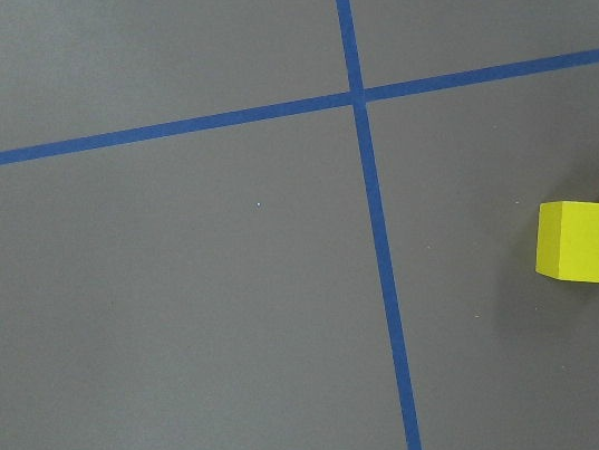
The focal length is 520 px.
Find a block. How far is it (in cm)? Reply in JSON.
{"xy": [588, 241], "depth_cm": 32.1}
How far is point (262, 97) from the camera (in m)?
0.389
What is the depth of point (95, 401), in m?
0.389
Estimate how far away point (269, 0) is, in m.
0.392
